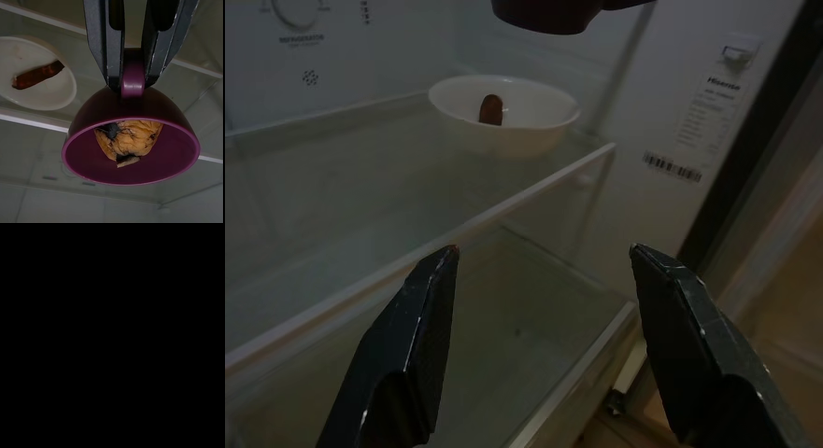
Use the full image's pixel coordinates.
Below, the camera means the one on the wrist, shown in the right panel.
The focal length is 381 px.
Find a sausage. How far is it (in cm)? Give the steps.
Pixel: (491, 109)
Endpoints: (480, 107), (502, 110)
Size in pixels = √((502 - 480)² + (110 - 107)²) = 22 px
Real size ≈ 2.3 cm
Depth = focal length · real size / size in pixels = 381 · 2.3 / 22 = 39.8 cm
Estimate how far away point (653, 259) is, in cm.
9.3
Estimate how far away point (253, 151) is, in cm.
34.3
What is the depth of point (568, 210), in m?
0.512
